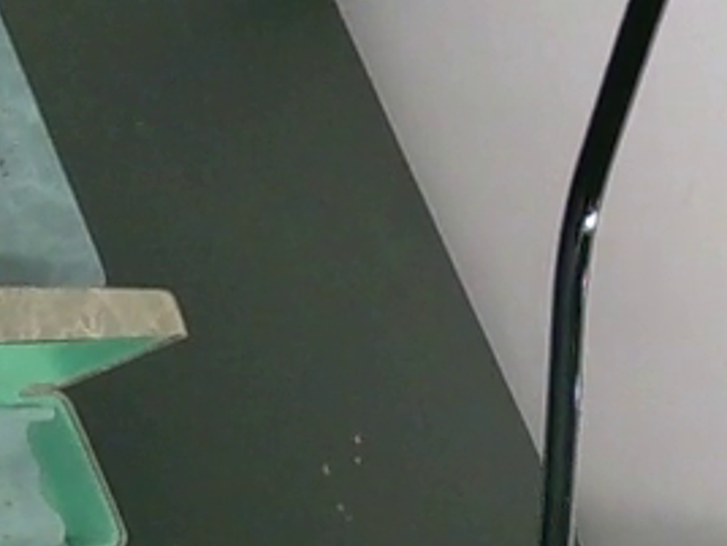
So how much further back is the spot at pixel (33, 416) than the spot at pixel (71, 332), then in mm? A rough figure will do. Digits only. 62
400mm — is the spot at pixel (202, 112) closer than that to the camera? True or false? False
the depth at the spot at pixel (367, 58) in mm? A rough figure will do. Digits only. 924
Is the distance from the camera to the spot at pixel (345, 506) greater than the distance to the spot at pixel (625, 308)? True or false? False
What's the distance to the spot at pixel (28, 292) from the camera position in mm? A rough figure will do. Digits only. 331
